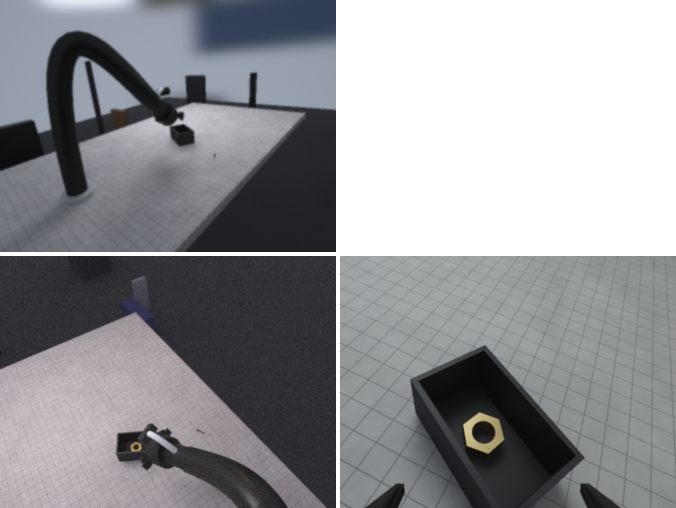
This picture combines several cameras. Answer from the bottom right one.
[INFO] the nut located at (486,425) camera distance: 23.6 centimetres
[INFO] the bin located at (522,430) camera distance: 23.6 centimetres
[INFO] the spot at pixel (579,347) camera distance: 33.5 centimetres
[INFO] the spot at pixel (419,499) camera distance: 20.3 centimetres
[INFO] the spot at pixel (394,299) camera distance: 31.5 centimetres
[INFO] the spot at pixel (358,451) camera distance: 21.1 centimetres
